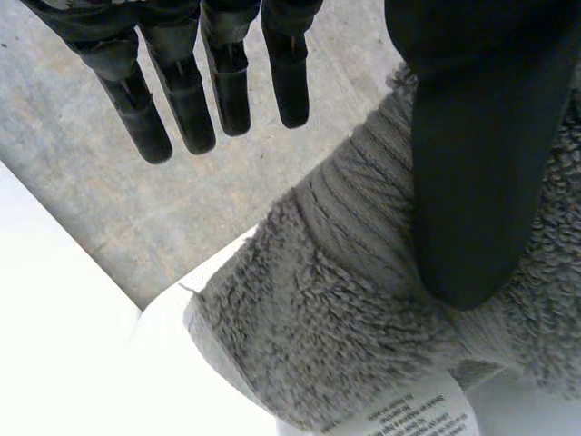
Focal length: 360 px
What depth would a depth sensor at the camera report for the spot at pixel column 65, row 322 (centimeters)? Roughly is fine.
46 cm
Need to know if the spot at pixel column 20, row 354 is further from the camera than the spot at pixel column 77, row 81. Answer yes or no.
no
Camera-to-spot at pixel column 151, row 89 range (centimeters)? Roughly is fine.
60 cm
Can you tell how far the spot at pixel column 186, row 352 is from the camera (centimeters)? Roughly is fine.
41 cm
